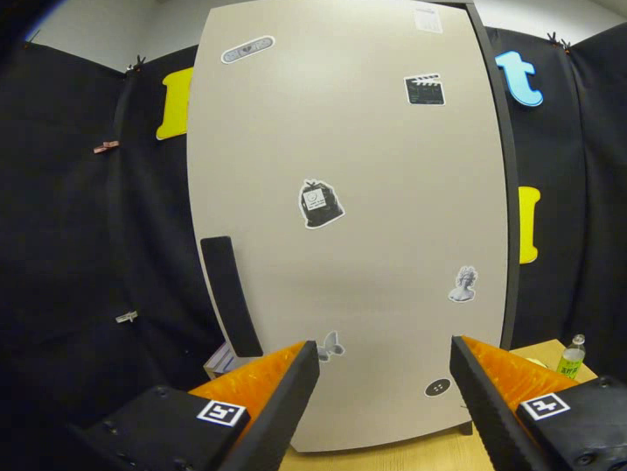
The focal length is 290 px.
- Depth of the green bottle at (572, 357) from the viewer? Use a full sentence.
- By my estimate, the green bottle at (572, 357) is 402 mm from the camera.
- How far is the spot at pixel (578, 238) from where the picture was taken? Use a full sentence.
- The spot at pixel (578, 238) lies at roughly 781 mm from the camera.
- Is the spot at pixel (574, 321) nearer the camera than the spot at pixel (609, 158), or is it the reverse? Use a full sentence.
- Measured from the camera, the closer of the spot at pixel (574, 321) and the spot at pixel (609, 158) is the spot at pixel (609, 158).
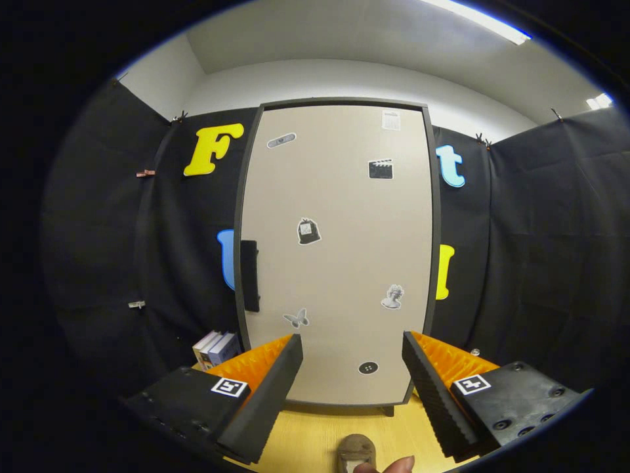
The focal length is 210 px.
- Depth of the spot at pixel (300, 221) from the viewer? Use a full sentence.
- By my estimate, the spot at pixel (300, 221) is 401 mm from the camera.
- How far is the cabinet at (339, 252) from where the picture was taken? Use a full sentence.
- The cabinet at (339, 252) lies at roughly 388 mm from the camera.
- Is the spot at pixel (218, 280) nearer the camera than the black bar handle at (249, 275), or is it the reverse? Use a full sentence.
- Measured from the camera, the closer of the spot at pixel (218, 280) and the black bar handle at (249, 275) is the black bar handle at (249, 275).
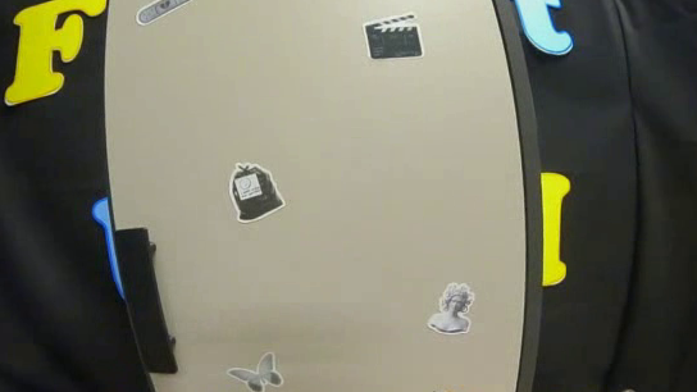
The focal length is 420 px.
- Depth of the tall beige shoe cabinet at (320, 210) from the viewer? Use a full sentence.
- By my estimate, the tall beige shoe cabinet at (320, 210) is 315 mm from the camera.
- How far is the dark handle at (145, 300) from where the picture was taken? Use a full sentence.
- The dark handle at (145, 300) lies at roughly 314 mm from the camera.
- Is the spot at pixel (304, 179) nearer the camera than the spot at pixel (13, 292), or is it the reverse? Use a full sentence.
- Measured from the camera, the closer of the spot at pixel (304, 179) and the spot at pixel (13, 292) is the spot at pixel (304, 179).
